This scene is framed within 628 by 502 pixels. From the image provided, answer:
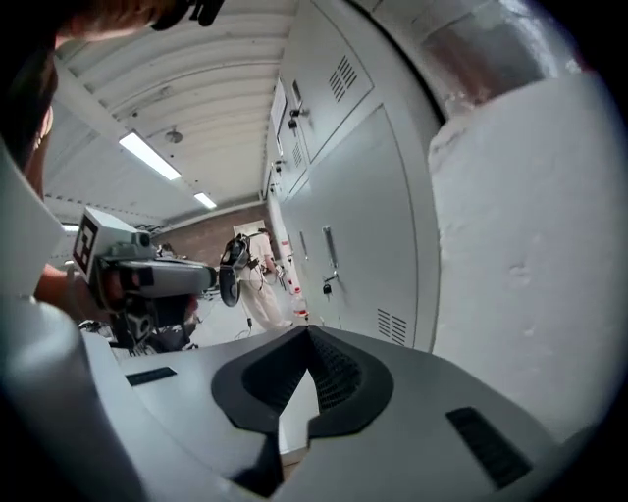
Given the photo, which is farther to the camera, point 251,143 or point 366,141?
point 251,143

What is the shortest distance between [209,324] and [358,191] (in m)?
3.23

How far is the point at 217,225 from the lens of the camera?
430.0 centimetres

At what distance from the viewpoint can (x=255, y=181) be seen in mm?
3574

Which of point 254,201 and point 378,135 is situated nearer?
point 378,135

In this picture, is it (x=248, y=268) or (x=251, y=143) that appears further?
(x=251, y=143)

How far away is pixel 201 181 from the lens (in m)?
2.59

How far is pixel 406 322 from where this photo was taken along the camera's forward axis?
7.89 inches

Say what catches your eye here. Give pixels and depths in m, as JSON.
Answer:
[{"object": "lockers", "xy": [363, 226], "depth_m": 0.241}]

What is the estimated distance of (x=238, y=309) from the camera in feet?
8.89

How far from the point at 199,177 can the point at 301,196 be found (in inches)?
128.57

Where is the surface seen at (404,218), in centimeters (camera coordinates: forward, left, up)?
(16.3, -11.4, 4.3)

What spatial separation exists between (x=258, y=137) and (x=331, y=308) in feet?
8.74

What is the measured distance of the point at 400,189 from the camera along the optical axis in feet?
0.51

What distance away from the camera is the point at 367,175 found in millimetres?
196

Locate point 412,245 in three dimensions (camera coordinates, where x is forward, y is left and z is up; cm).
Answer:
(16.3, -12.5, 0.9)

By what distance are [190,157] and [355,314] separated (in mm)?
2974

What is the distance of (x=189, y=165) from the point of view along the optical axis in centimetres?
189.9
